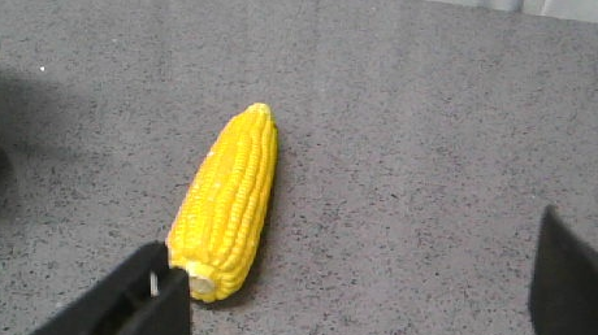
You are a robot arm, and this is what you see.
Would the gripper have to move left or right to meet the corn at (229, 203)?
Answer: left
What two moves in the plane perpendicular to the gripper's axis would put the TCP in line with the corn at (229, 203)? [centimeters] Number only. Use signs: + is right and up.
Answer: (-7.4, -11.7)
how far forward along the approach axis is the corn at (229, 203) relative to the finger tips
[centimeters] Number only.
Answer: 24.2
